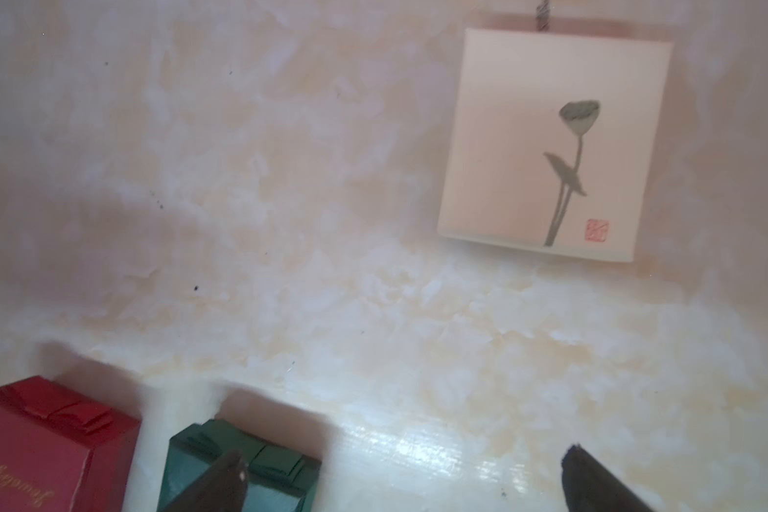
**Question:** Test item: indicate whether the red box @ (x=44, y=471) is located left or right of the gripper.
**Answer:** left

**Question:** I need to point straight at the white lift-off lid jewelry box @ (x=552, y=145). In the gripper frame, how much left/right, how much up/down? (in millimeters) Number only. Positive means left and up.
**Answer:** (-68, 73)

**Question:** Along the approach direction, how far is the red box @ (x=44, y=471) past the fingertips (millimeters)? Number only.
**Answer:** 63

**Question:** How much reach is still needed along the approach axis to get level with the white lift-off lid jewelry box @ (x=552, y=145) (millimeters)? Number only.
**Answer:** 100

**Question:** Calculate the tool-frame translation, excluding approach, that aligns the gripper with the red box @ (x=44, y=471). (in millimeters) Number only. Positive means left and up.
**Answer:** (212, -92)

